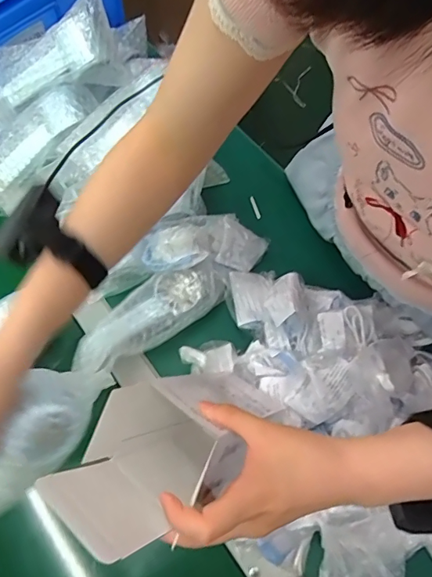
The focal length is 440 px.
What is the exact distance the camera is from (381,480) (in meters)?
0.303

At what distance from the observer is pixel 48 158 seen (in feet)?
1.716

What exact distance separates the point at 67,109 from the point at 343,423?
466 millimetres

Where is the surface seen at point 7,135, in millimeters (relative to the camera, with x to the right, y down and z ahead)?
(-271, -198, 530)

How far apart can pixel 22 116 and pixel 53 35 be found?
0.104 m

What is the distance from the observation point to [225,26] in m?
0.239

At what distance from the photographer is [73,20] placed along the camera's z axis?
0.476 metres

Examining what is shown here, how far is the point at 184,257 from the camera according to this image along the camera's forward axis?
45.8cm

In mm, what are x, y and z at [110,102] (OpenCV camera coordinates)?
(-125, -217, 492)

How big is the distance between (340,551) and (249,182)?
41.2 centimetres

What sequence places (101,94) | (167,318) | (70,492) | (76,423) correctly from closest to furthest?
(70,492) → (76,423) → (167,318) → (101,94)

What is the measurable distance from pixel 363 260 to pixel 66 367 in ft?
1.130

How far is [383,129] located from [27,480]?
0.343 m

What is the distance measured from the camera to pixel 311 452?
0.991 feet

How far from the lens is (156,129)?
1.044 feet

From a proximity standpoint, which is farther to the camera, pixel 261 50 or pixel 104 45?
pixel 104 45

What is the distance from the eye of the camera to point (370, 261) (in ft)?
1.469

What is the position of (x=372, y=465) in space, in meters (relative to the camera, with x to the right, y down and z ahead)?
(0.097, 0.112, 0.299)

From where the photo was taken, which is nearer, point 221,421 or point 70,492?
point 70,492

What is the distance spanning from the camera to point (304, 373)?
450 millimetres

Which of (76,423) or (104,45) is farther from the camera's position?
(104,45)

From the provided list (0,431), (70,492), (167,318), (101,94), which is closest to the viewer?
(70,492)

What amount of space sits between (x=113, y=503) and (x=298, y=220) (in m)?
0.414
